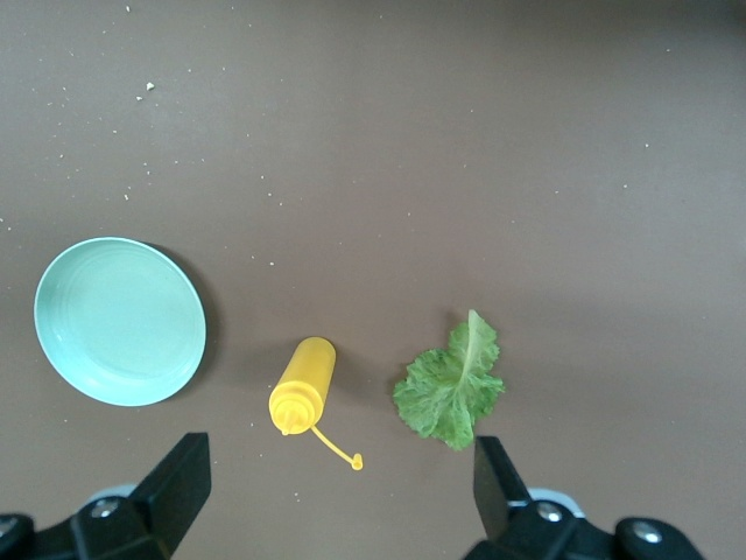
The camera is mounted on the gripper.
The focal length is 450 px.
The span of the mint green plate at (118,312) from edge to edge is 0.197 m.
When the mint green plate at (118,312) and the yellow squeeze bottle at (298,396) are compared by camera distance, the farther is the mint green plate.
